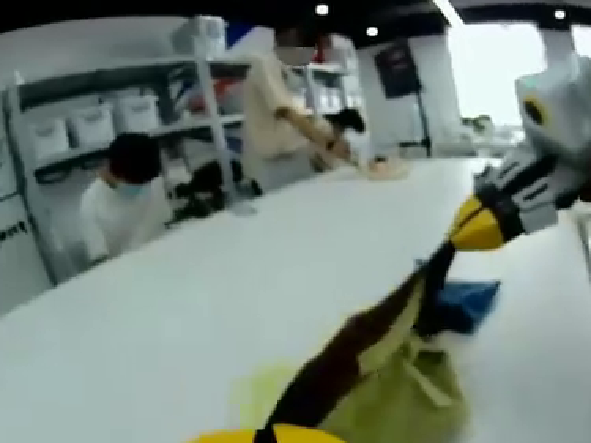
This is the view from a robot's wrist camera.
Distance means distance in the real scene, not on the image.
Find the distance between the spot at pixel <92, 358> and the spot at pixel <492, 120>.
roughly 4.35 meters
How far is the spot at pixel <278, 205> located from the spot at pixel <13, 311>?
roughly 0.94 meters
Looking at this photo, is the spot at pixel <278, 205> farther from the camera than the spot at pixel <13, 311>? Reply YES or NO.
YES
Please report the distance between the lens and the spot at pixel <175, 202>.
roughly 2.35 meters
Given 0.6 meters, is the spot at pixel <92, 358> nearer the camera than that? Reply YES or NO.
YES
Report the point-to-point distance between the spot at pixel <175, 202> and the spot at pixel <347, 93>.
roughly 3.17 meters
